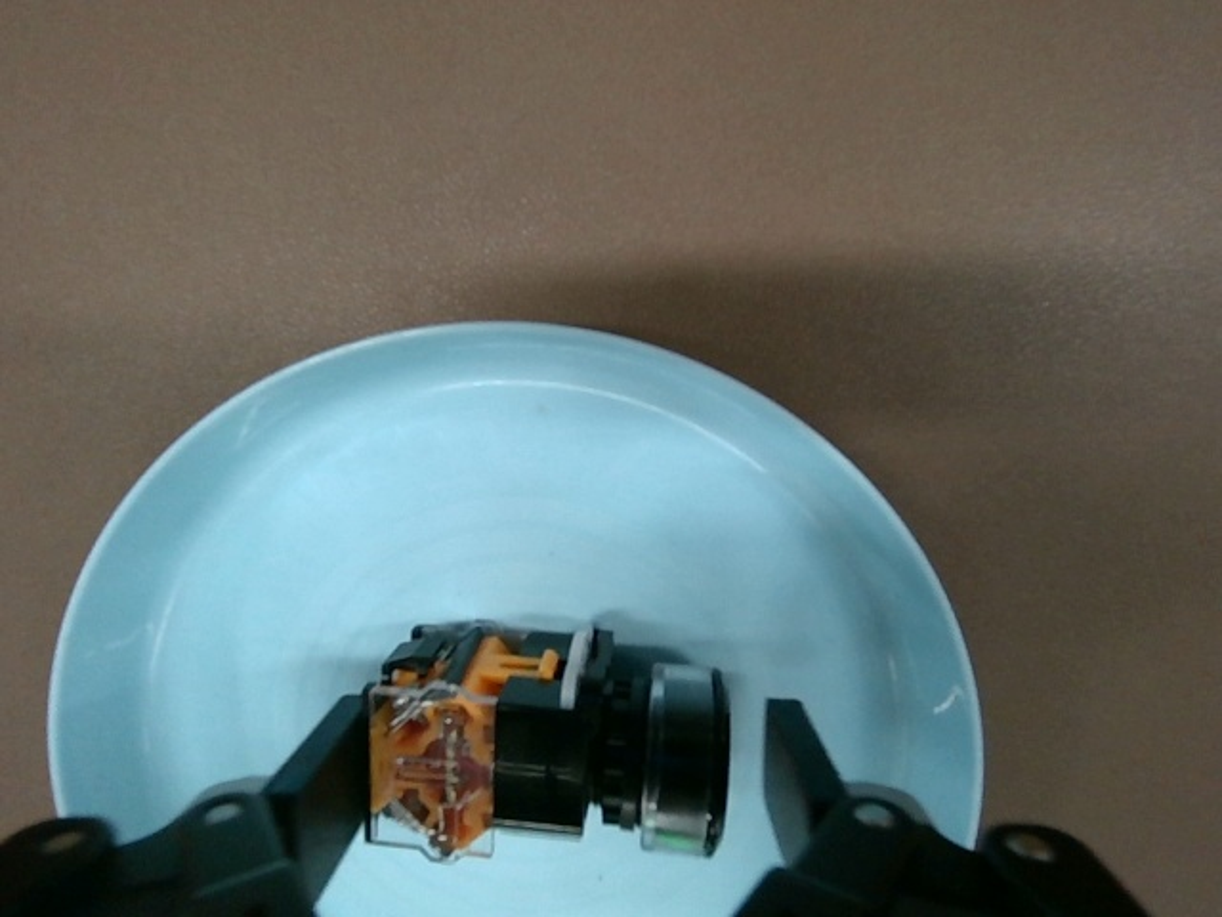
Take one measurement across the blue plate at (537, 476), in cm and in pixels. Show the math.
True size: about 16.8 cm
Opposite edges: (65, 619), (953, 619)
Size in pixels = 953 - 65 = 888 px
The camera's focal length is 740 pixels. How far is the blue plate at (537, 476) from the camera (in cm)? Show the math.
Depth = focal length * true size / size in pixels = 740 * 16.8 / 888 = 14.0 cm
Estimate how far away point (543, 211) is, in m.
0.144
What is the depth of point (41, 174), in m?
0.145
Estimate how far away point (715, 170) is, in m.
0.142
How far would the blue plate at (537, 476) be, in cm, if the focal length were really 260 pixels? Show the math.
Depth = focal length * true size / size in pixels = 260 * 16.8 / 888 = 4.9 cm
